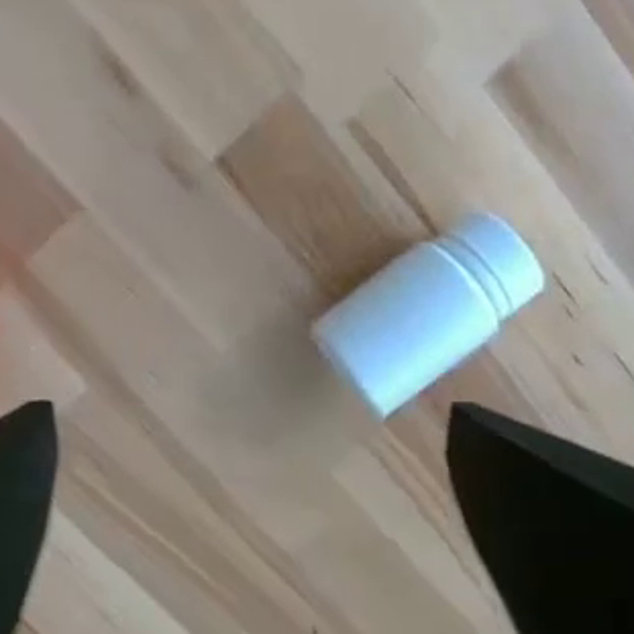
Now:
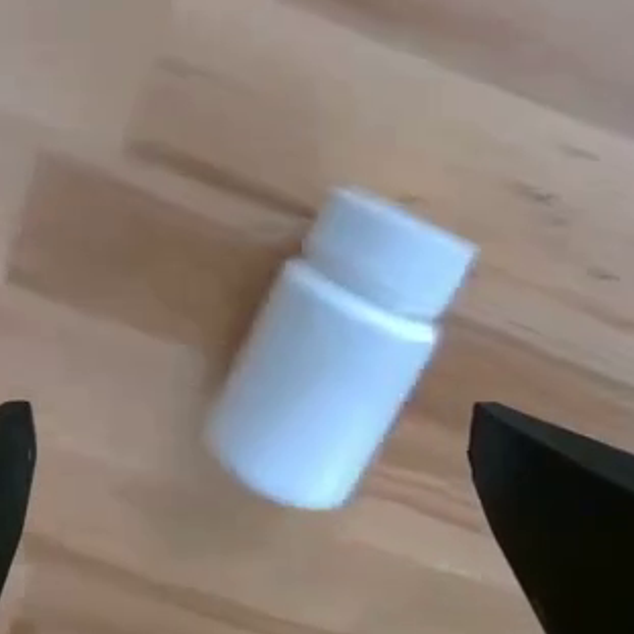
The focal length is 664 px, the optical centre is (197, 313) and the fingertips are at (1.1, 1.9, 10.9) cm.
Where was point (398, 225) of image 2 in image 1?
[518, 244]
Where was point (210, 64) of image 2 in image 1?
[425, 100]
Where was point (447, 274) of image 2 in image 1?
[529, 290]
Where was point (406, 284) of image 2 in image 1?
[508, 280]
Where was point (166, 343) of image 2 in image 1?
[297, 264]
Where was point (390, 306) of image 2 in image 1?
[489, 293]
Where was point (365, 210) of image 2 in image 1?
[501, 227]
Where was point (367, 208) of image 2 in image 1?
[503, 226]
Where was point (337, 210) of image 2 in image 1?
[479, 221]
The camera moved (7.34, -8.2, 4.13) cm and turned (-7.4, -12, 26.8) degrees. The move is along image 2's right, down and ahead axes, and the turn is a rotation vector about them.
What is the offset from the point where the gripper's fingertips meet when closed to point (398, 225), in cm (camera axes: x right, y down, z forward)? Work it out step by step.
Match in image 1: (518, 244)
Lens distortion: small
Corrected for the turn = (518, 244) rotated by (7.4, 12, -26.8) degrees = (621, -55)
Disparity in y = -55 − 225 = -280 px
Pixels from centre = -55 − 313 = -368 px
Depth = (focal length × move down − pixels from centre × move ahead) / disparity = (664 × (-8.2) − (-368) × 4.13) / (-280) = (-5444.8 − (-1519.84)) / (-280) = -3924.96 / (-280) = 14.0 cm
Right of the camera = (x − centre x) × depth / focal length = (398 − 197) × 14.0 / 664 = 4.2 cm
Down from the camera = (y − centre y) × depth / focal length = (225 − 313) × 14.0 / 664 = -1.9 cm
Offset = (right, down, depth) − fingertips = (4.2, -1.9, 14.0) − (1.1, 1.9, 10.9) = (3.1, -3.8, 3.1) cm
Between the fingers? no
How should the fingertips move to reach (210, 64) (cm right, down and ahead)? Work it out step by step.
Match in image 1: (425, 100)
Lens distortion: small
Corrected for the turn = (425, 100) rotated by (7.4, 12, -26.8) degrees = (444, -149)
Disparity in x = 444 − 210 = 234 px
Pixels from centre = 444 − 197 = 247 px
Depth = (focal length × move right − pixels from centre × move ahead) / disparity = (664 × 7.34 − 247 × 4.13) / 234 = (4873.76 − 1020.11) / 234 = 3853.65 / 234 = 16.5 cm
Right of the camera = (x − centre x) × depth / focal length = (210 − 197) × 16.5 / 664 = 0.3 cm
Down from the camera = (y − centre y) × depth / focal length = (64 − 313) × 16.5 / 664 = -6.2 cm
Offset = (right, down, depth) − fingertips = (0.3, -6.2, 16.5) − (1.1, 1.9, 10.9) = (-0.8, -8.1, 5.6) cm
Between the fingers? no
